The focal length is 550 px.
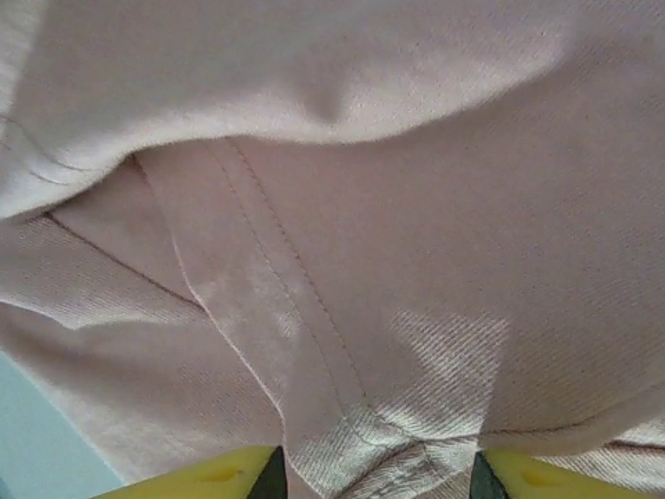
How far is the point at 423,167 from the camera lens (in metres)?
0.10

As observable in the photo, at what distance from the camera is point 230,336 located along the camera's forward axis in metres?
0.12

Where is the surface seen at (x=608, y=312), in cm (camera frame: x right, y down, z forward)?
(4.6, 1.0, 8.6)

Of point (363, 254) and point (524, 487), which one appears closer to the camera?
point (524, 487)

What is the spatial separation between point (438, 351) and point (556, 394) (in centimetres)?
2.1

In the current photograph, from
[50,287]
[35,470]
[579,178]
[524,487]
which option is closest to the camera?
[524,487]

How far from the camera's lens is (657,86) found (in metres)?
0.09

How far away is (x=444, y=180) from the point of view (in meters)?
0.10

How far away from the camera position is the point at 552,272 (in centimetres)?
9.1

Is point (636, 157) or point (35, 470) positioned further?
point (35, 470)

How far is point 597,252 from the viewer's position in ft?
0.29

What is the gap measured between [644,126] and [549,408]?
5.0 cm

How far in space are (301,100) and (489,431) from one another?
0.07 meters

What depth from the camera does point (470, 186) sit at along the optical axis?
0.330 ft

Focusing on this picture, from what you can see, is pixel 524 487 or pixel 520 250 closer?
pixel 524 487

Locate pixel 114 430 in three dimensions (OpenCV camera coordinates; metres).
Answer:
(-0.054, 0.045, 0.137)

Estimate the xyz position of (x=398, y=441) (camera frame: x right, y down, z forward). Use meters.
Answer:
(0.012, 0.035, 0.098)

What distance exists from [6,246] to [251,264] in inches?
2.90

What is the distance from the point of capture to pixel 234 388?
124 millimetres

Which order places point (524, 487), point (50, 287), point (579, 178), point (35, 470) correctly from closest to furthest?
point (524, 487)
point (579, 178)
point (50, 287)
point (35, 470)

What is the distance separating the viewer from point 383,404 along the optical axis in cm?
9.6

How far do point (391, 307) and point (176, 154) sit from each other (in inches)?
2.51

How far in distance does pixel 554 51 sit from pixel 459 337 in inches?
2.01
